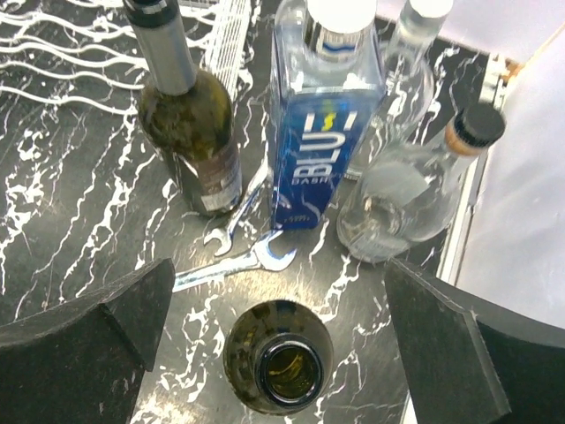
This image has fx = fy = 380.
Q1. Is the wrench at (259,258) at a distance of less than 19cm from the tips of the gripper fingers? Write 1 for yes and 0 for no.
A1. 0

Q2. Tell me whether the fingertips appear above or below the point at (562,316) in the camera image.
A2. The fingertips appear above the point at (562,316) in the camera image.

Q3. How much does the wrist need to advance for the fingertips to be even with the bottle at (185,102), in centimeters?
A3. 15.3cm or so.

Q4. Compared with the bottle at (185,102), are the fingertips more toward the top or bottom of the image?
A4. The fingertips are closer to the bottom edge than the bottle at (185,102).

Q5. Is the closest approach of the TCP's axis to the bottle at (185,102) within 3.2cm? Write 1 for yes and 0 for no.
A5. 0

